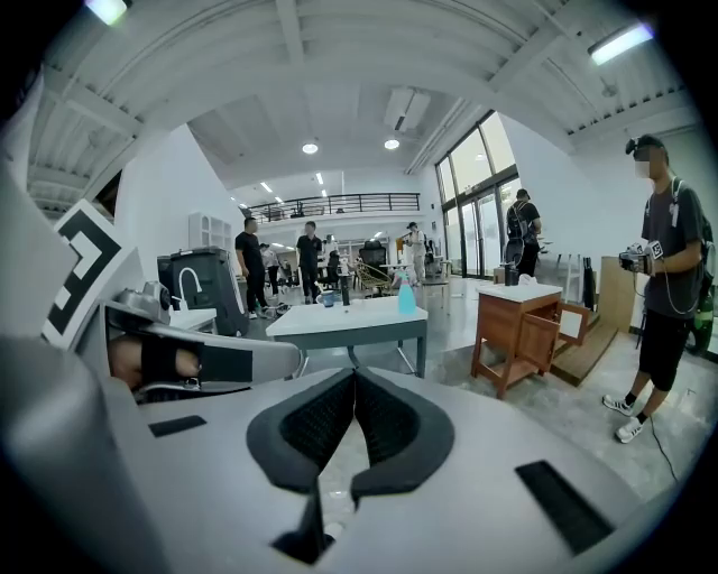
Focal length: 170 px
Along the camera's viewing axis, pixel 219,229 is 2.66 m out.
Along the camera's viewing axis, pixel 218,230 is 2.62 m out.
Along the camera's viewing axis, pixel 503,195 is 2.99 m out.
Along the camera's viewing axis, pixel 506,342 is 0.87 m out.
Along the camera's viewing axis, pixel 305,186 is 5.71 m out.
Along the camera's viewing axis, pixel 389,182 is 5.90 m out.
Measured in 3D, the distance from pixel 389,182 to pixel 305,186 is 3.21 m.
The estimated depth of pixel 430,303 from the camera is 2.59 m.
